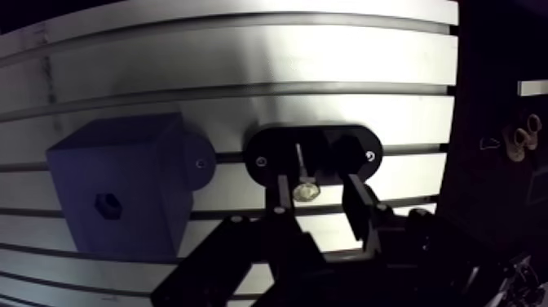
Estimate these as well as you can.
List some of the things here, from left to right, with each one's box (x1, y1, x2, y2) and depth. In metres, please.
1. purple plastic box: [46, 113, 215, 261], 0.164 m
2. black mounting plate: [243, 125, 383, 187], 0.221 m
3. metal bolt: [256, 157, 267, 167], 0.223 m
4. metal bolt: [293, 183, 320, 202], 0.187 m
5. brown shoe: [502, 126, 531, 162], 1.199 m

